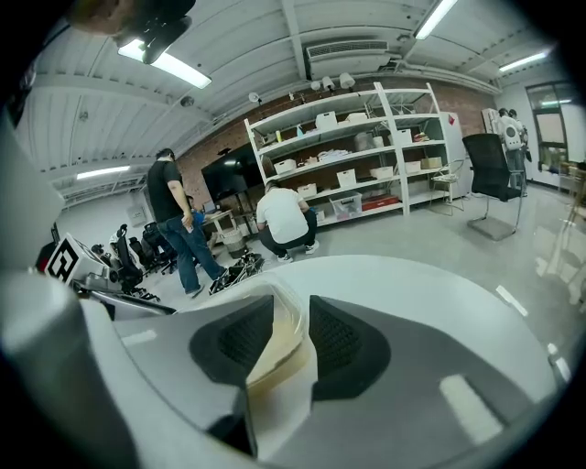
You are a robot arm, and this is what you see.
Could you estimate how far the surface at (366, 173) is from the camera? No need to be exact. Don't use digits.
Two hundred thirty-four centimetres.

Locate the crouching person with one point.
(283, 215)

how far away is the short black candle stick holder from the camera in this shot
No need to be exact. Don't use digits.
Short black candle stick holder not visible.

